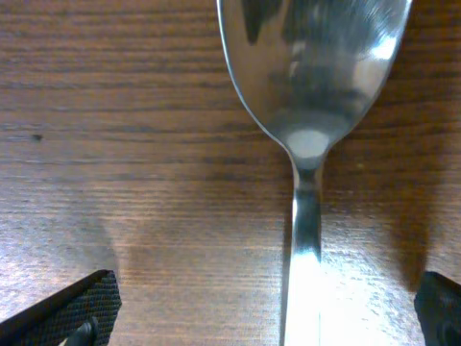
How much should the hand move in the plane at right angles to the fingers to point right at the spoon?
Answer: 0.4 inches to the right, then 2.6 inches up.
